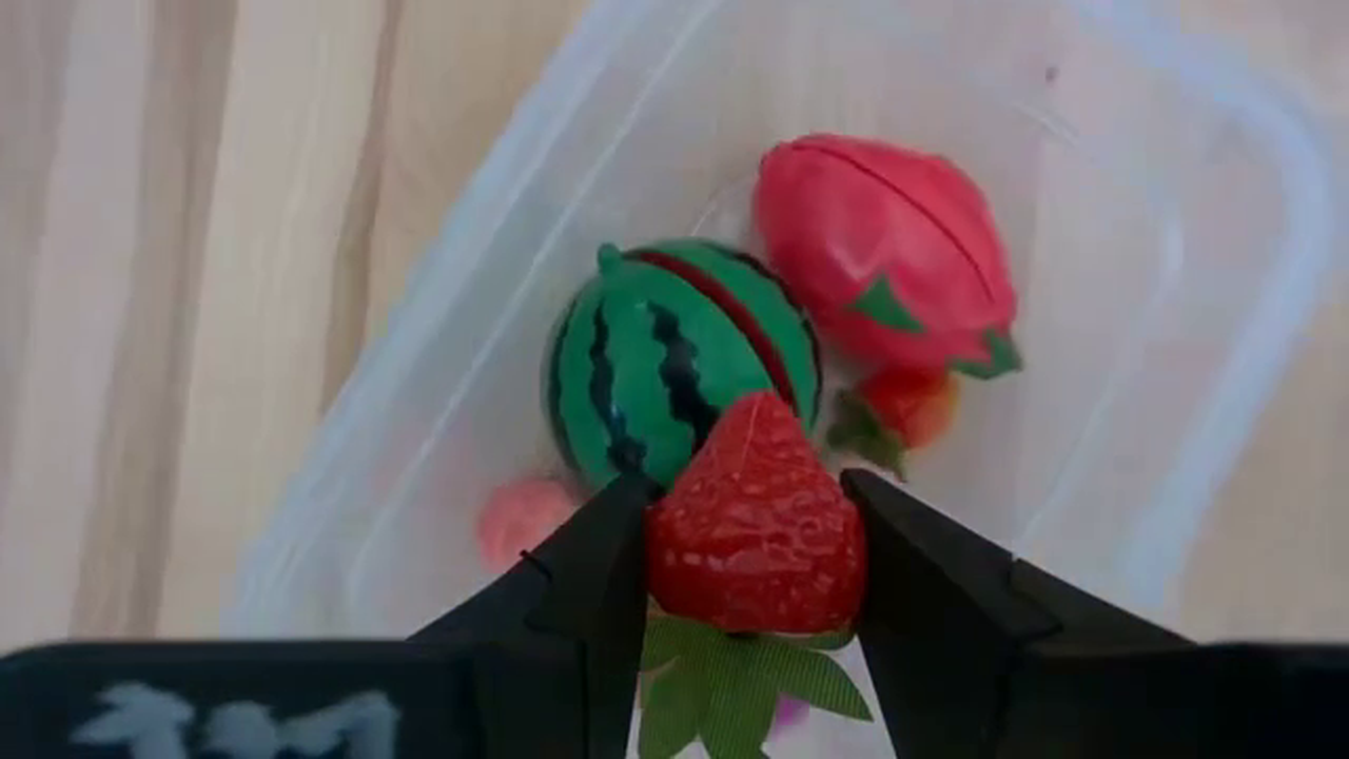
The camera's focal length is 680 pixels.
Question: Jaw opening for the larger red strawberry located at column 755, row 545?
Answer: approximately 27 mm

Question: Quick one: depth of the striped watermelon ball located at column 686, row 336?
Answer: approximately 129 mm

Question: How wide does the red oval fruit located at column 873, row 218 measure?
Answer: approximately 54 mm

